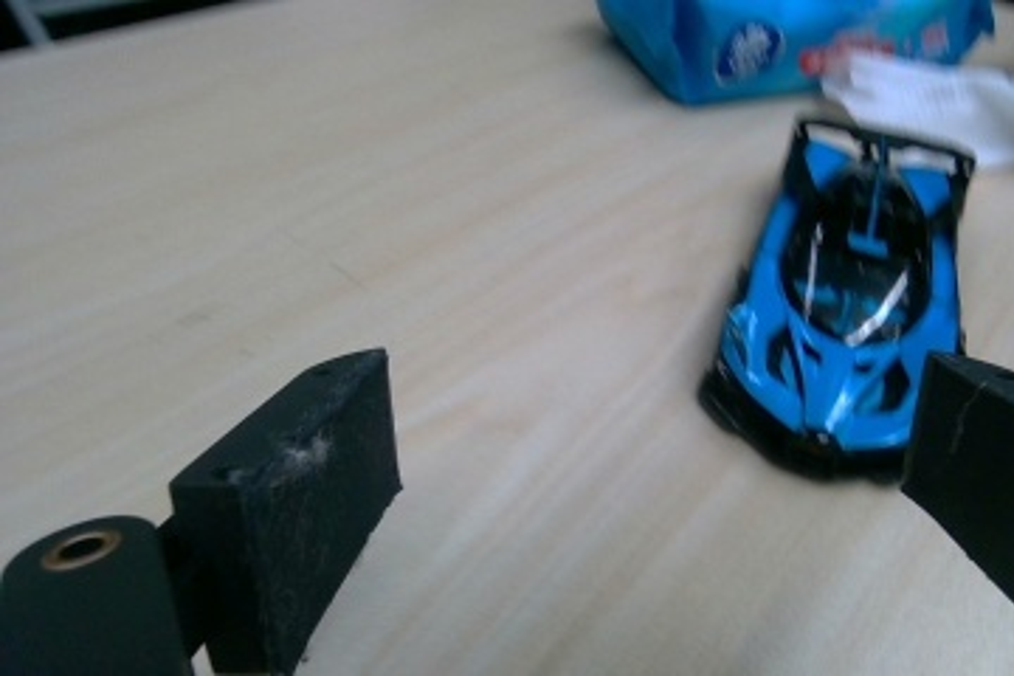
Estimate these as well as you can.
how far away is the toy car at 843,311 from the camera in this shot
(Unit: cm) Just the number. 17.7
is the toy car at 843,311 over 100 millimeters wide no
